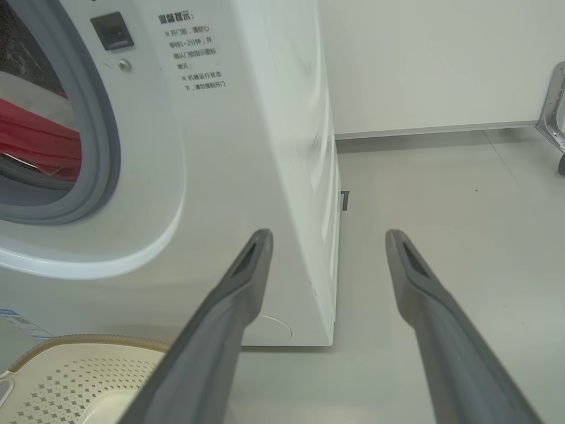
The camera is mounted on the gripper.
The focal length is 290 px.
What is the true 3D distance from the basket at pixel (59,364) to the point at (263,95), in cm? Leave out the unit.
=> 46.3
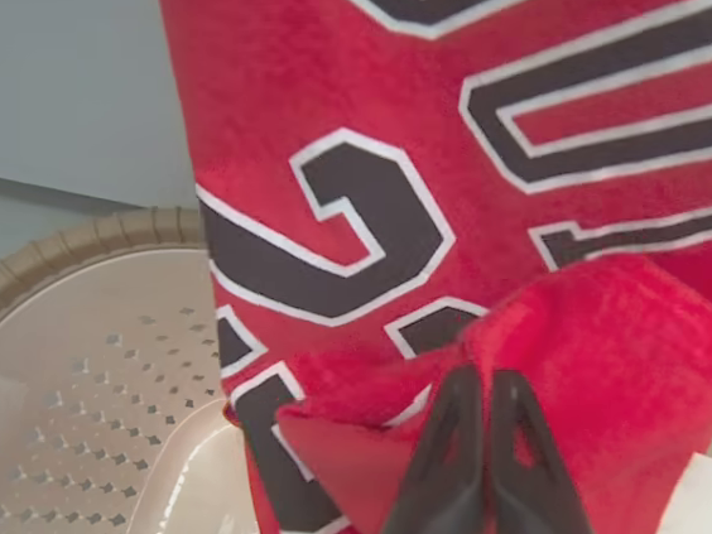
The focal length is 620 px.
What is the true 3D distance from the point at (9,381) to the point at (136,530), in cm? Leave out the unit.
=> 8.9
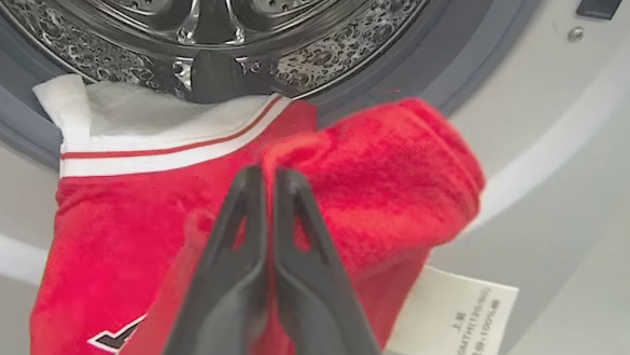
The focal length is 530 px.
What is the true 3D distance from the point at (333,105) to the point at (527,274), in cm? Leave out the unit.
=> 16.5
